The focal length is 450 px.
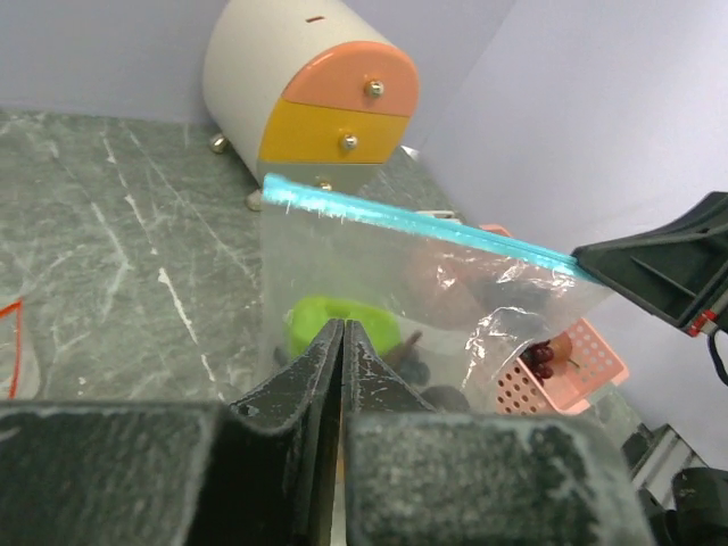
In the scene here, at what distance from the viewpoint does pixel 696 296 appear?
30.0 cm

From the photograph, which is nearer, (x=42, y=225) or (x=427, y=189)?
(x=42, y=225)

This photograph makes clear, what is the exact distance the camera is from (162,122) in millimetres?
639

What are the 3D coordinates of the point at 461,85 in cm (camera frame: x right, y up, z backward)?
(20.2, 39.0, -90.8)

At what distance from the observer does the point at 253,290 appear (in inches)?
20.03

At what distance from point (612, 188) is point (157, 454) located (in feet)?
2.719

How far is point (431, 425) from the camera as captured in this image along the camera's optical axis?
3.8 cm

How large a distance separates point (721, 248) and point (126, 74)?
65.2cm

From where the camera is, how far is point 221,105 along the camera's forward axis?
1.859ft

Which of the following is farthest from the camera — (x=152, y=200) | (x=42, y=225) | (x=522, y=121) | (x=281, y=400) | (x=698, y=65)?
(x=522, y=121)

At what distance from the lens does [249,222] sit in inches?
22.99

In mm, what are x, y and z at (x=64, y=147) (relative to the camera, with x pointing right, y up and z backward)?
(-354, 153, -522)

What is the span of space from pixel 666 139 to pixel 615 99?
101mm

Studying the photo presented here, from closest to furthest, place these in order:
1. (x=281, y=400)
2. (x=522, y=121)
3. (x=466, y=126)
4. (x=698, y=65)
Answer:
(x=281, y=400) < (x=698, y=65) < (x=522, y=121) < (x=466, y=126)

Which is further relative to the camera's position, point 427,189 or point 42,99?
point 427,189

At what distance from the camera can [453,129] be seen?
940 millimetres

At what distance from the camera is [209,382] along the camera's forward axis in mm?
412

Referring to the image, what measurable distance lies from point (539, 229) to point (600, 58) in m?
0.294

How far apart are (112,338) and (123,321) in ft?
0.069

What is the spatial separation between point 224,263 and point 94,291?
0.139 m

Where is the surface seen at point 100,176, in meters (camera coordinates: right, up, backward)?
(-0.307, 0.116, -0.517)

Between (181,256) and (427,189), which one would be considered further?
(427,189)

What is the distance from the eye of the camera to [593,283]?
12.74 inches
